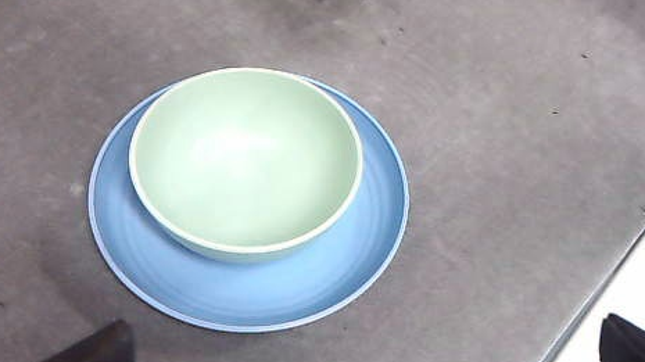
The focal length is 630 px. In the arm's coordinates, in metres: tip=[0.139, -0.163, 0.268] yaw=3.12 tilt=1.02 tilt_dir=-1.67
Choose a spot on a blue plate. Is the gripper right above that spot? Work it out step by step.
Blue plate: at (359, 253)
Spot straight below the gripper: below the image
Offset right in the image ≈ 0.022 m
Offset up in the image ≈ 0.160 m
Image right, in the arm's axes = (cos(yaw), sin(yaw)) = (cos(3.12), sin(3.12)) = (-1.000, 0.022)
Image up, in the arm's axes = (-sin(yaw), cos(yaw)) = (-0.022, -1.000)
Move = offset right × image right + offset up × image up = 0.022 × (-1.000, 0.022) + 0.160 × (-0.022, -1.000) = (-0.026, -0.160) m
New position = tip + move = (0.139, -0.163) + (-0.026, -0.160) = (0.113, -0.323) m
Distance to move = √((-0.026)² + (-0.160)²) = 0.162 m
Lined up (within 0.02 m)? 0.162 ≥ 0.02, so no
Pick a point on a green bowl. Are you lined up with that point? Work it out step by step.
Green bowl: at (246, 162)
Spot straight below the gripper: below the image
Offset right in the image ≈ -0.058 m
Offset up in the image ≈ 0.224 m
Image right, in the arm's axes = (cos(yaw), sin(yaw)) = (cos(3.12), sin(3.12)) = (-1.000, 0.022)
Image up, in the arm's axes = (-sin(yaw), cos(yaw)) = (-0.022, -1.000)
Move = offset right × image right + offset up × image up = -0.058 × (-1.000, 0.022) + 0.224 × (-0.022, -1.000) = (0.053, -0.225) m
New position = tip + move = (0.139, -0.163) + (0.053, -0.225) = (0.192, -0.388) m
Distance to move = √(0.053² + (-0.225)²) = 0.231 m
Lined up (within 0.02 m)? 0.231 ≥ 0.02, so no
